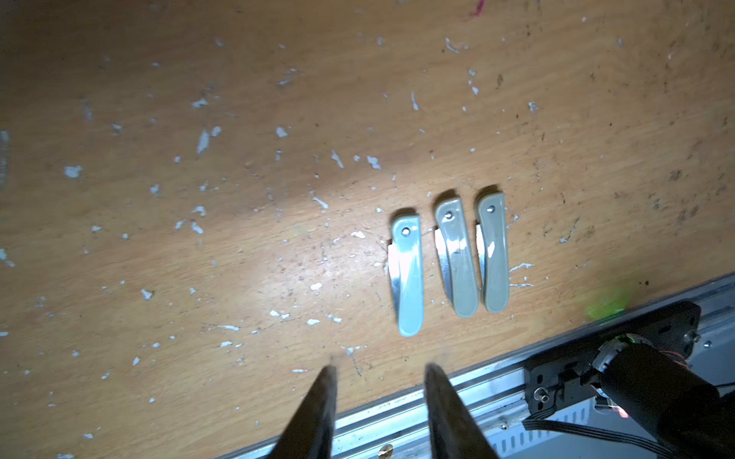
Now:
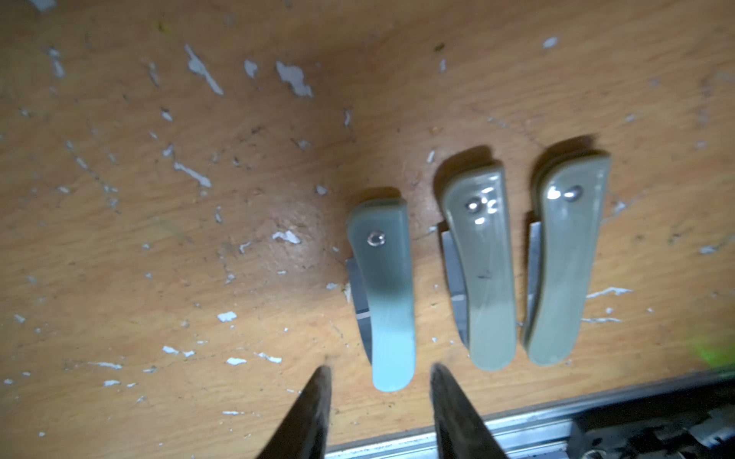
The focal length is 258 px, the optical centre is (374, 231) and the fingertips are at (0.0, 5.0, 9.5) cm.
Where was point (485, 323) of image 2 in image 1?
[460, 282]
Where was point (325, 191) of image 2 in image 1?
[380, 210]
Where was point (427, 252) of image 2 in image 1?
[428, 242]
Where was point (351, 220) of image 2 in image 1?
[393, 223]
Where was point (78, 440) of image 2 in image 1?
[177, 405]
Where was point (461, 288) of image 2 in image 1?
[446, 260]
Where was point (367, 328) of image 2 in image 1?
[397, 287]
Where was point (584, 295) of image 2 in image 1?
[508, 266]
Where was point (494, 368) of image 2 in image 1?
[468, 315]
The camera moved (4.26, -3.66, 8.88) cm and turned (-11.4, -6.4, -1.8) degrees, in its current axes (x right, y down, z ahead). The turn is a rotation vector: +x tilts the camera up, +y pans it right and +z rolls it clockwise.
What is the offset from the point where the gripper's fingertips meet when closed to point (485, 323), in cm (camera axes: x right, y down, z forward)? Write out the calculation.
In image 1: (460, 282)
Lens distortion: small
Corrected for the turn = (460, 282) rotated by (11.4, 6.4, 1.8) degrees = (490, 234)
Parallax in y = 234 − 323 = -89 px
Pixels from centre = 234 − 231 = 3 px
Depth = (focal length × move down − pixels from centre × move ahead) / parallax = (258 × (-3.66) − 3 × 8.88) / (-89) = (-944.28 − 26.64) / (-89) = -970.92 / (-89) = 10.9 cm
Right of the camera ≈ 4.7 cm
Down from the camera ≈ 3.6 cm
From the fingertips = (right, down, depth) − fingertips = (4.7, 3.6, 10.9) − (0.0, 5.0, 9.5) = (4.7, -1.4, 1.4) cm
Between the fingers? no
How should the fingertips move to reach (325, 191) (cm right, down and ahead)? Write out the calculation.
In image 1: (380, 210)
Lens distortion: small
Corrected for the turn = (380, 210) rotated by (11.4, 6.4, 1.8) degrees = (411, 157)
Parallax in x = 411 − 325 = 86 px
Pixels from centre = 411 − 374 = 37 px
Depth = (focal length × move right − pixels from centre × move ahead) / parallax = (258 × 4.26 − 37 × 8.88) / 86 = (1099.08 − 328.56) / 86 = 770.52 / 86 = 9.0 cm
Right of the camera = (x − centre x) × depth / focal length = (325 − 374) × 9.0 / 258 = -1.7 cm
Down from the camera = (y − centre y) × depth / focal length = (191 − 231) × 9.0 / 258 = -1.4 cm
From the fingertips = (right, down, depth) − fingertips = (-1.7, -1.4, 9.0) − (0.0, 5.0, 9.5) = (-1.7, -6.4, -0.5) cm
Between the fingers? no
